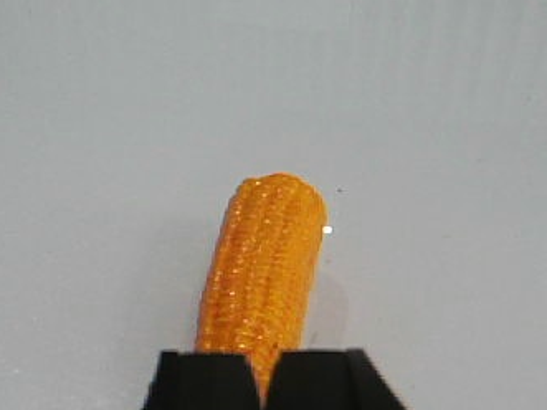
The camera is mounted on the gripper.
Input: How far does the camera sit from the spot at (73,409)? Tell me briefly.
Output: Somewhere near 0.312m.
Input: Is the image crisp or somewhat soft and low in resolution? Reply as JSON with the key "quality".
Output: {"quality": "somewhat soft and low in resolution"}
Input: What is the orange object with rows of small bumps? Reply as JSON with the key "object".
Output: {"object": "corn cob"}
Input: Figure out the depth difference between the corn @ (265,252) and the closer spot at (339,376)
Tell me briefly.
Output: Estimated 0.225m.
Input: How far does the spot at (400,303) lie from the point of view of this shot? Answer in a sentence.
Output: The spot at (400,303) sits about 0.374m away.
Input: what is distance of the spot at (546,43) to the camera
Tell me briefly.
Output: Roughly 0.642m from the viewpoint.
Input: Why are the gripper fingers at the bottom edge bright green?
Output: They aren't green; they're black.
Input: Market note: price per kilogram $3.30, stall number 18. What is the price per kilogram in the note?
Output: $3.30
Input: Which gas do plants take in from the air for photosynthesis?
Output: Carbon dioxide
